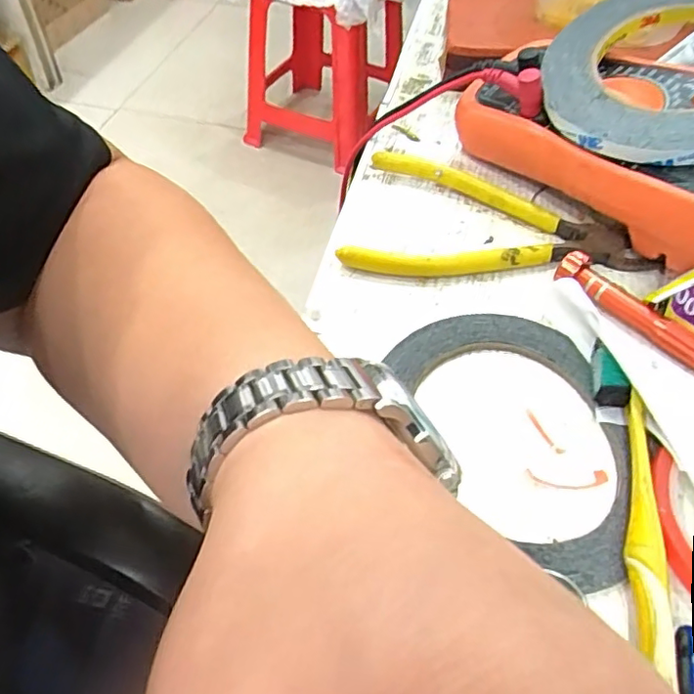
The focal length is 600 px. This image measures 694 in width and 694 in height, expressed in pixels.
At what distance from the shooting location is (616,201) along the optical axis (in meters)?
0.283

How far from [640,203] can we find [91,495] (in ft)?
1.030

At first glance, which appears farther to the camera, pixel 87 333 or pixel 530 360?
pixel 530 360

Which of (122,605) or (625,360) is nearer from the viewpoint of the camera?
(625,360)

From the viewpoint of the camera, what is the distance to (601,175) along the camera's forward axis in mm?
281

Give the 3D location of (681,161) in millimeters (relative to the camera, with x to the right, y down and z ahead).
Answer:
(145, -80, 261)

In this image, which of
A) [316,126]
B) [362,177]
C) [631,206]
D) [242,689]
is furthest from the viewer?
[316,126]

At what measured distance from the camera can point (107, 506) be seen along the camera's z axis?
328 millimetres

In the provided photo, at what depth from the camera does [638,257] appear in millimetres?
299

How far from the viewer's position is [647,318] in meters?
0.260

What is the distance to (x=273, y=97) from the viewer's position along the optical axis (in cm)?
203.2

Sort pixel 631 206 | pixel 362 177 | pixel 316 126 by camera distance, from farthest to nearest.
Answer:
pixel 316 126 > pixel 362 177 > pixel 631 206

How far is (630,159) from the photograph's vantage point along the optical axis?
271 mm

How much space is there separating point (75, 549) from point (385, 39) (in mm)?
1707

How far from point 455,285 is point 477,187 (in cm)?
6.9

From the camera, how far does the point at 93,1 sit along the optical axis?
236.7cm

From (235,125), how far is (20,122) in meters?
1.655

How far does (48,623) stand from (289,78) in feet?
6.268

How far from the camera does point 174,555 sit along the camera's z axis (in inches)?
12.75

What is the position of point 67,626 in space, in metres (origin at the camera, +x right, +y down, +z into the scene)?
(-0.156, 0.156, 0.338)

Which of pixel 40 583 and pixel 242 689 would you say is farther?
pixel 40 583

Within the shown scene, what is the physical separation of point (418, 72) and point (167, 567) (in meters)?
0.355

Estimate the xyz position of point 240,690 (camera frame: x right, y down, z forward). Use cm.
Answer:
(-1.5, 4.8, 8.5)
